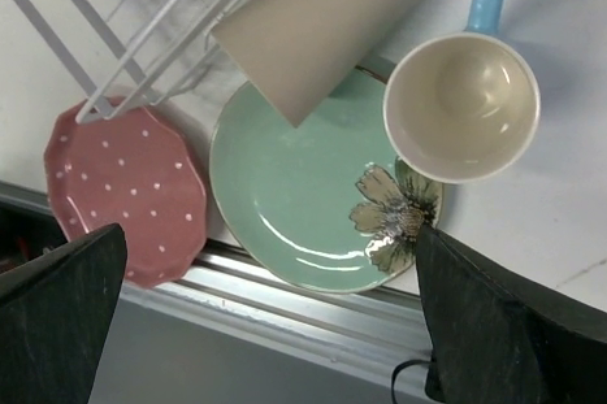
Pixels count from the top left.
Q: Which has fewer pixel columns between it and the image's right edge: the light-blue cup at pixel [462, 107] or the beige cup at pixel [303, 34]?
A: the light-blue cup
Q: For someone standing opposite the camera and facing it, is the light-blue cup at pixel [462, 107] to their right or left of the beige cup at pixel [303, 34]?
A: left
